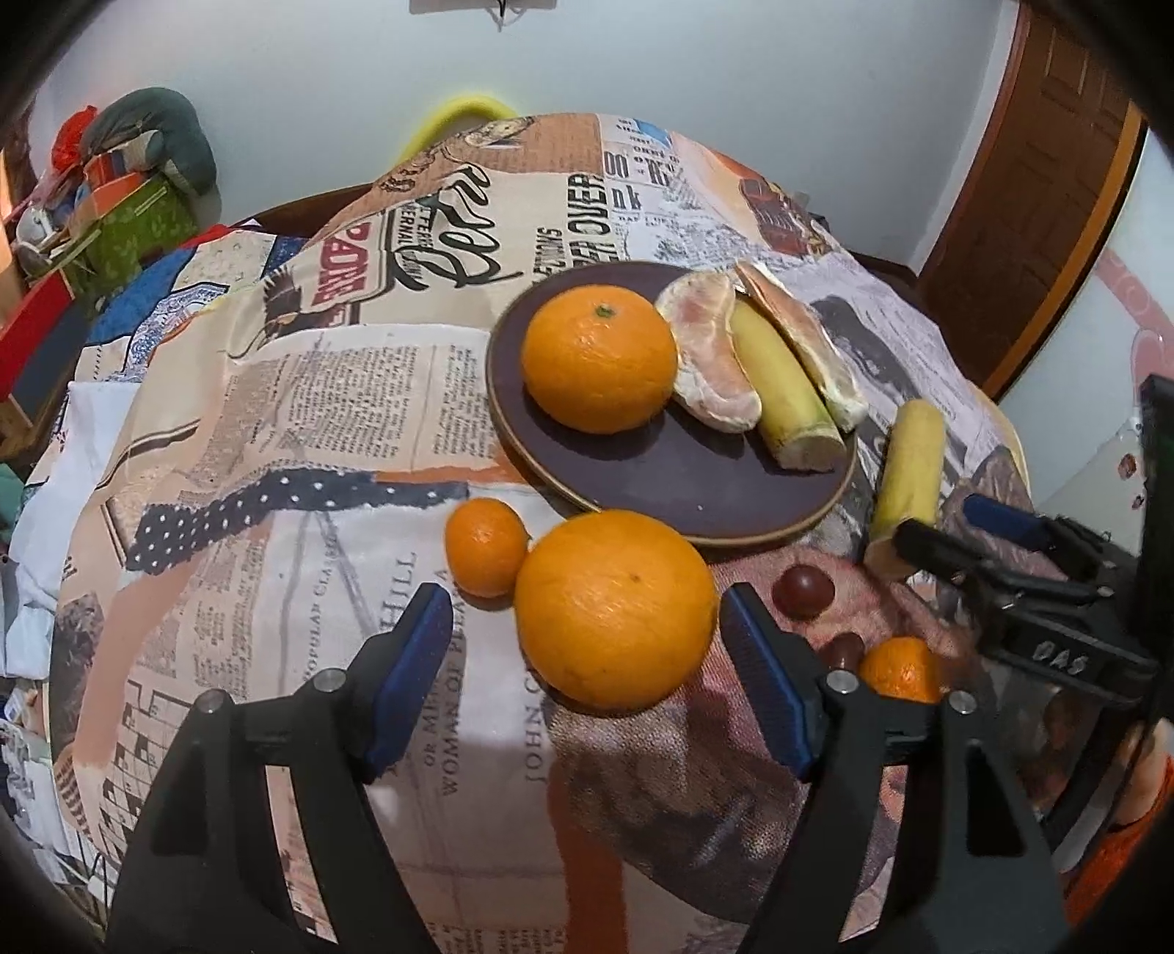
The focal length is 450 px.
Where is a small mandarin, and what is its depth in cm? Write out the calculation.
Location: (486, 547)
Endpoints: (477, 598), (493, 498)
Span in the image = √((493 − 477)² + (598 − 498)²) = 101 px
Real span ≈ 3.3 cm
Distance = focal length × real span ÷ span in the image = 450 × 3.3 ÷ 101 = 14.7 cm
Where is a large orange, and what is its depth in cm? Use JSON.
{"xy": [616, 606], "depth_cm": 11.5}
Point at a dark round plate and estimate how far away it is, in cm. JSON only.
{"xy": [660, 491], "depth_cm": 18.7}
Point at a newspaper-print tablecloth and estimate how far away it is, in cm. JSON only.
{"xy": [294, 456], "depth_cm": 16.6}
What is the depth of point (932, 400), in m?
0.284
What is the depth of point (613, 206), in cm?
41.4
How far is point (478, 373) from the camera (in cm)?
21.6
